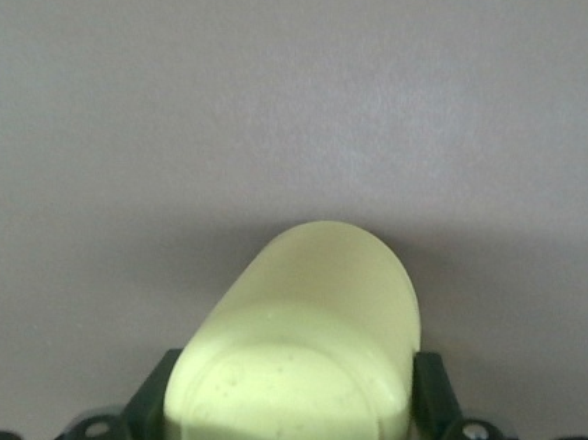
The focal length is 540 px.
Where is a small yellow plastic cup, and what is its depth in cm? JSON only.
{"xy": [288, 393], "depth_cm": 11.8}
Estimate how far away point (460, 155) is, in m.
0.201
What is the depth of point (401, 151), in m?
0.203
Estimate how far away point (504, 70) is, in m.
0.200
